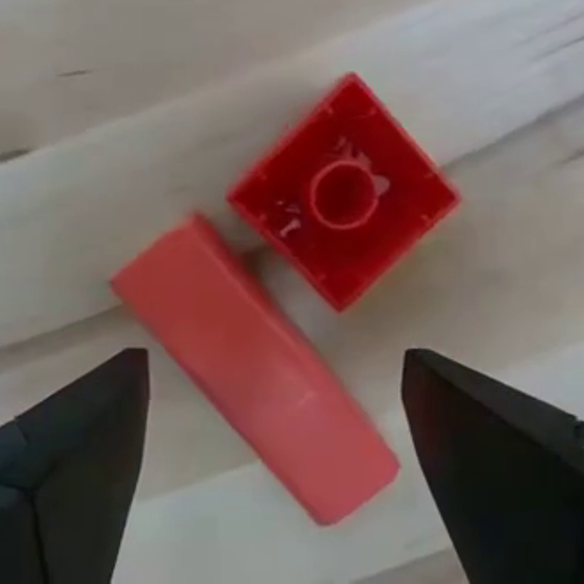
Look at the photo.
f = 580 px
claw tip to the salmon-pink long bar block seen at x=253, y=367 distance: 1.2 cm.
